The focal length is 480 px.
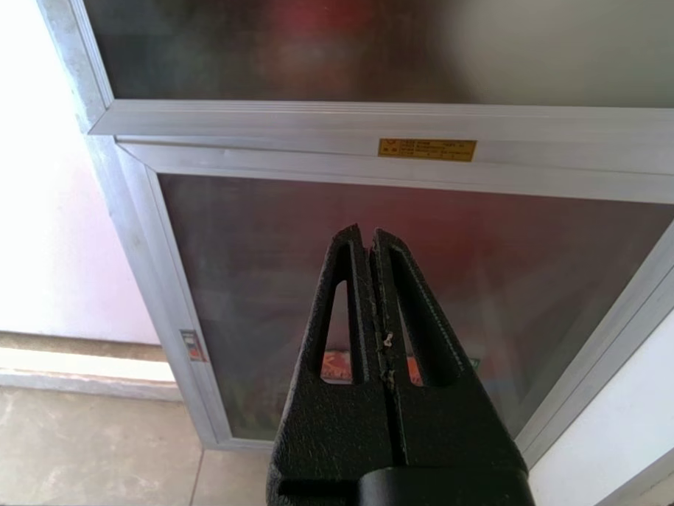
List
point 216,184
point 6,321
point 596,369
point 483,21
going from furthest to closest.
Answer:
point 6,321 → point 596,369 → point 216,184 → point 483,21

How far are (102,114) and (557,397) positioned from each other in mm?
750

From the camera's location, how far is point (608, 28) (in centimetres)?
37.3

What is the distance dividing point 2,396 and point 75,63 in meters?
1.197

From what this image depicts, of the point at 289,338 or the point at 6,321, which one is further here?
the point at 6,321

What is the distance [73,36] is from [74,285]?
741mm

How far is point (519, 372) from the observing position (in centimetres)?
72.5

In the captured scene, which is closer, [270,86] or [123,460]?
[270,86]

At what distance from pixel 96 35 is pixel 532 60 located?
36.8 centimetres

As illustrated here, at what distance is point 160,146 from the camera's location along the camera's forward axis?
0.476m

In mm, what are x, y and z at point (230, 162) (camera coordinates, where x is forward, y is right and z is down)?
(480, -108, -91)

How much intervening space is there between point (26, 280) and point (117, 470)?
0.503 m

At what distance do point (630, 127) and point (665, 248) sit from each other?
173mm

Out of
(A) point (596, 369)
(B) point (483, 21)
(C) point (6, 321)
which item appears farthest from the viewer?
(C) point (6, 321)

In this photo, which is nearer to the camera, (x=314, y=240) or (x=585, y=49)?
(x=585, y=49)

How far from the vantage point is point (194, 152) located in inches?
18.73

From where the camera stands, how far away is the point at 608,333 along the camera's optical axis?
0.632 meters

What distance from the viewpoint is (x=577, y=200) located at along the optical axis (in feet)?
1.586

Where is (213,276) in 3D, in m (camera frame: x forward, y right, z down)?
(0.619, -0.163, 0.031)

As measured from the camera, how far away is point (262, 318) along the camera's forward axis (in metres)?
0.678

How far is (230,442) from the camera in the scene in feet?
3.320

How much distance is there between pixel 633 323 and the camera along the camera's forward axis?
0.613m

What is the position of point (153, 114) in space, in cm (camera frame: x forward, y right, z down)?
(45.1, -17.6, -13.2)
